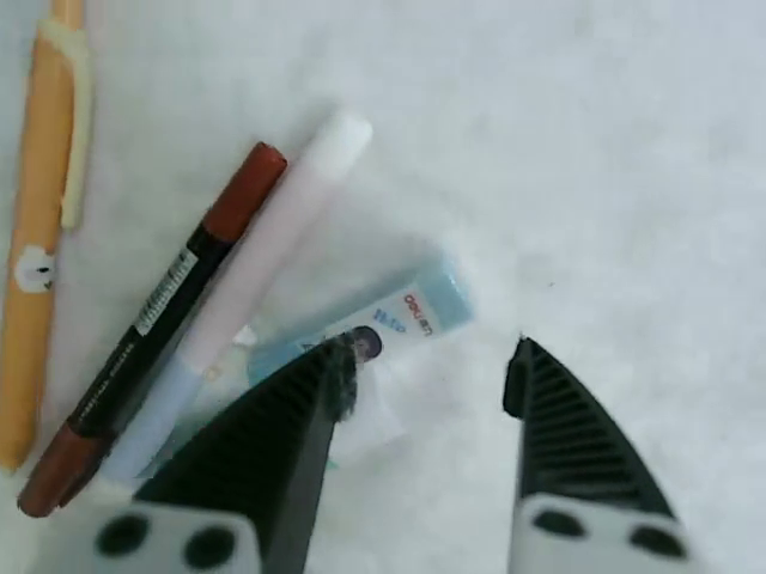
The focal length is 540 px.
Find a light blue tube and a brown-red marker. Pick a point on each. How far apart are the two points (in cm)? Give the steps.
Light blue tube: at (384, 323), depth ≈ 15.9 cm
Brown-red marker: at (169, 323), depth ≈ 16.2 cm
Difference across the image ≈ 6.4 cm
Depth difference = 16.2 - 15.9 = 0.3 cm
Distance = √(difference across the image² + depth difference²) = √(6.4² + 0.3²) = 6.4 cm
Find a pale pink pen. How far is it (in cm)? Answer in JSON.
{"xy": [263, 252], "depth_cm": 15.6}
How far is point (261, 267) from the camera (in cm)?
15.7
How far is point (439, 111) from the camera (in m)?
0.145
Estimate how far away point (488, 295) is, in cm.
15.8
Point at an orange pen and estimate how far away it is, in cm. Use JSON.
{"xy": [42, 227], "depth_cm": 15.8}
